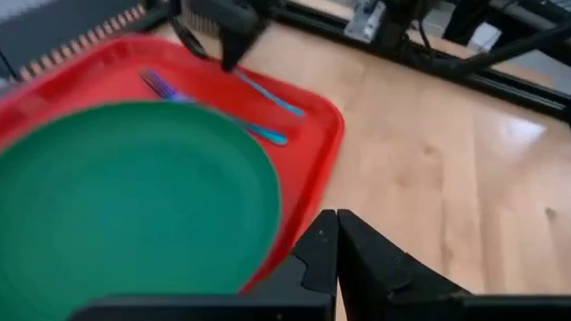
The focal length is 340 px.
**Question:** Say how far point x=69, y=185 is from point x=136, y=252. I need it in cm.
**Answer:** 9.7 cm.

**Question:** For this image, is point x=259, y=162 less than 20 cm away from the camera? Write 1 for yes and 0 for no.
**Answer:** 0

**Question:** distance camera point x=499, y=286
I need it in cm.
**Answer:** 32.9 cm.

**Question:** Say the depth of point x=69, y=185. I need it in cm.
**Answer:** 32.5 cm.

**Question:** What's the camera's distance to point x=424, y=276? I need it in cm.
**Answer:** 6.2 cm.

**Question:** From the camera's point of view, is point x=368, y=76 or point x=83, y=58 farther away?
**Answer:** Point x=368, y=76.

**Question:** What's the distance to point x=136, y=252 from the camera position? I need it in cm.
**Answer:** 29.5 cm.

